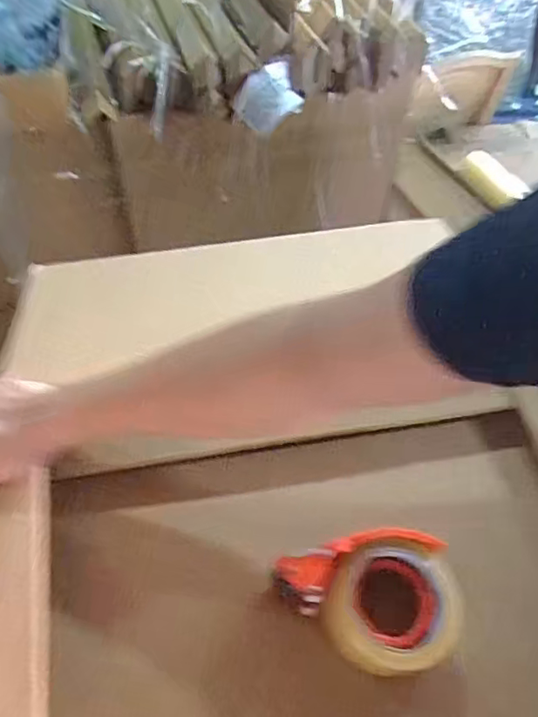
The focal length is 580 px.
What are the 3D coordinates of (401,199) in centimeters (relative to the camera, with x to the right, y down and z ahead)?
(41.2, -49.5, 183.9)

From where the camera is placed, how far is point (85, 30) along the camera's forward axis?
120.6 cm

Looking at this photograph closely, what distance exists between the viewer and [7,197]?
48.41 inches

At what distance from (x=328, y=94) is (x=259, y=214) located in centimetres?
40.1

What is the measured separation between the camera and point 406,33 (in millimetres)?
1294

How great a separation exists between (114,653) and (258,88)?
107.9 cm

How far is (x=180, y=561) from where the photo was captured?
20.79 inches

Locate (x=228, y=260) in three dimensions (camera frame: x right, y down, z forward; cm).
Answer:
(-5.7, -13.7, 82.1)

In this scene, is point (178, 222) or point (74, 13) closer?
point (74, 13)

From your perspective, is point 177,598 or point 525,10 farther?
point 525,10

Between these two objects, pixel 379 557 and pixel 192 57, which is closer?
pixel 379 557

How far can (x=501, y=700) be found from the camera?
1.555 ft

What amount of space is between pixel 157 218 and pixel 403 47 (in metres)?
0.686

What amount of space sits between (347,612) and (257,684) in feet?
0.321

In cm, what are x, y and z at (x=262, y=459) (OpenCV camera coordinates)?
(-0.7, 10.3, 59.7)

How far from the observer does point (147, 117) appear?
1220 mm

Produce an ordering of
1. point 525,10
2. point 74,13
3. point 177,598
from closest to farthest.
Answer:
point 177,598
point 74,13
point 525,10

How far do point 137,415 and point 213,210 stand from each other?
106.7 cm

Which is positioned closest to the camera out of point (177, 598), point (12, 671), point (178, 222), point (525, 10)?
point (12, 671)

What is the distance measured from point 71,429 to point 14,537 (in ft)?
0.335

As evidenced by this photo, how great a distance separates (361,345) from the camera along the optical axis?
465 millimetres

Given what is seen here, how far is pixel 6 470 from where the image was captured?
0.500 m

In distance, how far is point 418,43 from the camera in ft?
4.457
